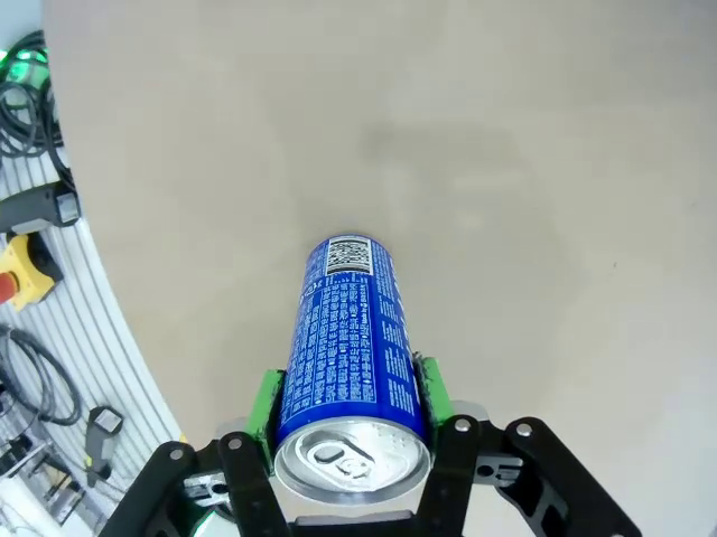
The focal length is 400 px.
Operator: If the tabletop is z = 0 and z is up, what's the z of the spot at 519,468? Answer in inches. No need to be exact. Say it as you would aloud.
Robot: Six inches
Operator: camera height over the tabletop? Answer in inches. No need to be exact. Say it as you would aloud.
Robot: Nine inches
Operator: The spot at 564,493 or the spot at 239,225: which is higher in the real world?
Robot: The spot at 564,493
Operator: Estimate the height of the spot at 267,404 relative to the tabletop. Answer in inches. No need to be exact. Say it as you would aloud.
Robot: Five inches
